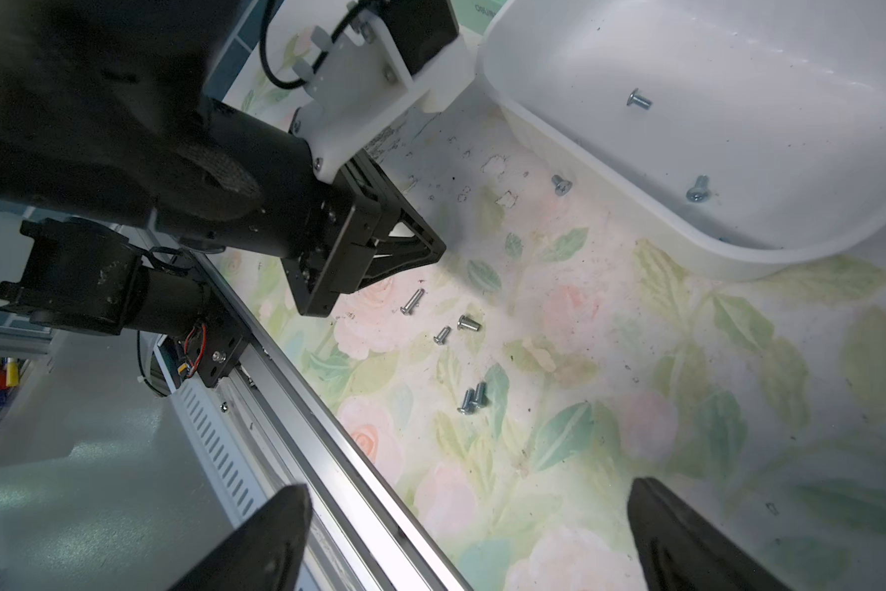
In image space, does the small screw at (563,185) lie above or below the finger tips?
Above
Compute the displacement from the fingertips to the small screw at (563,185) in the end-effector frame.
Right: 3.1 inches, up: 1.8 inches and forward: 8.2 inches
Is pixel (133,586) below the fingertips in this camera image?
Yes
